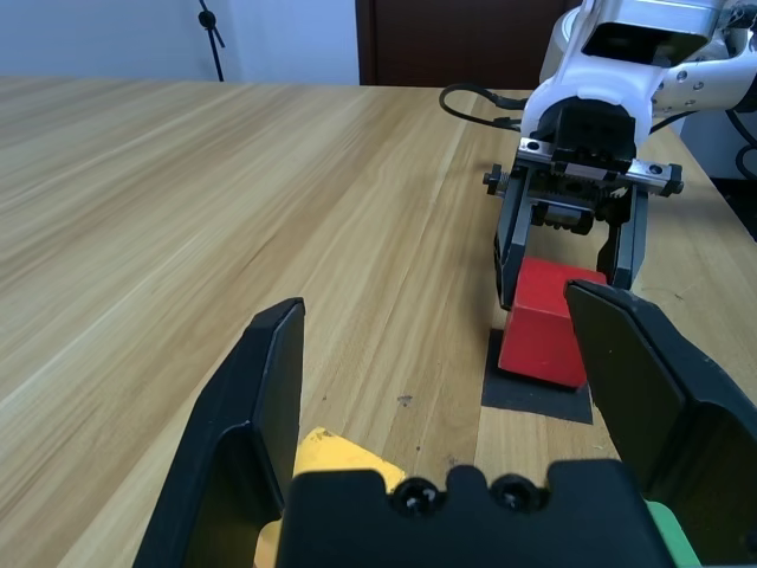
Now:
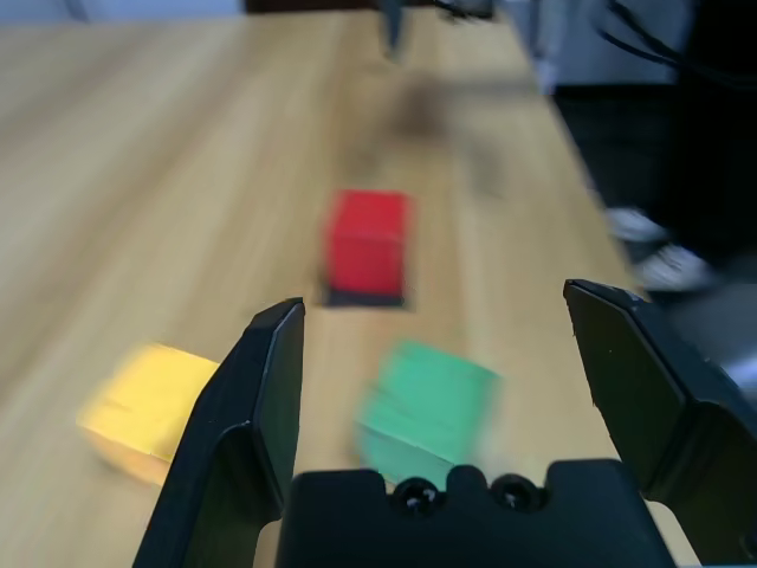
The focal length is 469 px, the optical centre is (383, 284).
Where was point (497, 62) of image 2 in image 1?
[653, 151]
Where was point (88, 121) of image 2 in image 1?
[237, 173]
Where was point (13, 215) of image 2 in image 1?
[164, 258]
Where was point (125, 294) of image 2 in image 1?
hidden
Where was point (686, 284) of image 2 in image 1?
out of view
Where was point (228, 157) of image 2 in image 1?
[373, 223]
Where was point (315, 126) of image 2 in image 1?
[461, 200]
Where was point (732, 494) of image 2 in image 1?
on the gripper
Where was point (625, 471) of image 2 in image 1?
on the gripper
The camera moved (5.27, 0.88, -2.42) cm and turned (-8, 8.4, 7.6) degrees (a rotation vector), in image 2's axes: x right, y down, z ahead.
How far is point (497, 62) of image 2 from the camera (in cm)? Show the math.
Same point in image 1: (653, 151)
Lens distortion: small
Corrected for the turn = (653, 151) rotated by (8, -8.4, -7.6) degrees = (556, 59)
Shift in x = 556 - 497 = 59 px
Pixels from centre = 556 - 383 = 173 px
Depth = (focal length * move right - pixels from centre * move ahead) / shift = (469 * 5.27 - 173 * (-2.42)) / 59 = (2471.63 - (-418.66)) / 59 = 2890.29 / 59 = 49.0 cm
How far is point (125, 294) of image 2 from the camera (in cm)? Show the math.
Same point in image 1: hidden, so can't triangulate
Estimated depth ≈ 25.5 cm
